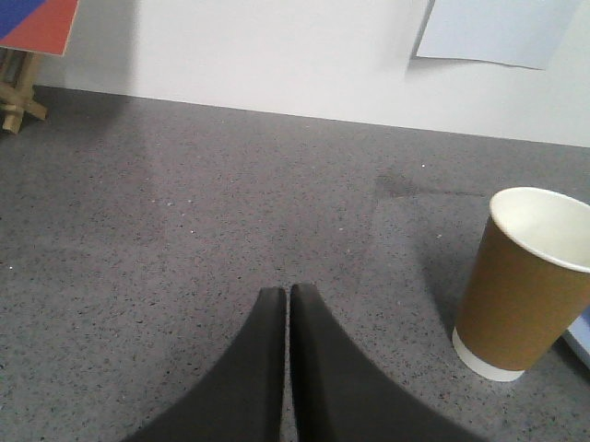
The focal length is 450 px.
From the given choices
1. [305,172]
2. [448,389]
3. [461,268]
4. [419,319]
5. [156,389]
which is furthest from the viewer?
[305,172]

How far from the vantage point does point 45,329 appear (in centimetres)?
33.3

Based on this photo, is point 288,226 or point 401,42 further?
point 401,42

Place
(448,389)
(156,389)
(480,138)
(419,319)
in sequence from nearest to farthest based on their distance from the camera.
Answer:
(156,389)
(448,389)
(419,319)
(480,138)

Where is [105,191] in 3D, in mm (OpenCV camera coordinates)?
(-185, -10, 474)

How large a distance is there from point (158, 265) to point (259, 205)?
13.1 cm

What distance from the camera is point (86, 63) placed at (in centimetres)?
63.0

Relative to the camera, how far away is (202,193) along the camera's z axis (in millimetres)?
491

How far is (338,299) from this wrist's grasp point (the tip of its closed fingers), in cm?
27.7

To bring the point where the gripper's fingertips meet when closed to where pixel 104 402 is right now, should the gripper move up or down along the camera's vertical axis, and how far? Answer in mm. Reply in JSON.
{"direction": "down", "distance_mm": 99}

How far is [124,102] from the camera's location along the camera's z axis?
64.3 cm

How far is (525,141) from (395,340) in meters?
0.492

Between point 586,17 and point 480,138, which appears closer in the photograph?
point 586,17

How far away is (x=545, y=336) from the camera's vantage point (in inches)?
11.92

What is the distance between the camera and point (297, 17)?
594mm

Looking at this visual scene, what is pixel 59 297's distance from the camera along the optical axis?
358 millimetres

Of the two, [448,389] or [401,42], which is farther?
[401,42]

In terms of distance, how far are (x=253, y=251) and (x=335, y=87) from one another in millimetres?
324

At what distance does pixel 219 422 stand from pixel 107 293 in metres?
0.334

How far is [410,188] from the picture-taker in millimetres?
554

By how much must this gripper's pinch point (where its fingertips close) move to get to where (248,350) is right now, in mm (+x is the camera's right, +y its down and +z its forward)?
(-7, -2, -36)

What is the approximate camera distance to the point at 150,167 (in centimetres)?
52.0

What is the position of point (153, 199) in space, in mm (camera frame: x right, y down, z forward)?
(-135, -2, 471)

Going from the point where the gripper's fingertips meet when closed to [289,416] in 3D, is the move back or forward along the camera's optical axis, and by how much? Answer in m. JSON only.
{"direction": "forward", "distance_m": 0.176}

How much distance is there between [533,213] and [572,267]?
0.244 ft

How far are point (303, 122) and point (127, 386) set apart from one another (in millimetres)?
453

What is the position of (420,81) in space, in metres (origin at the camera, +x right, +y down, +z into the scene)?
(0.194, -0.170, 0.647)
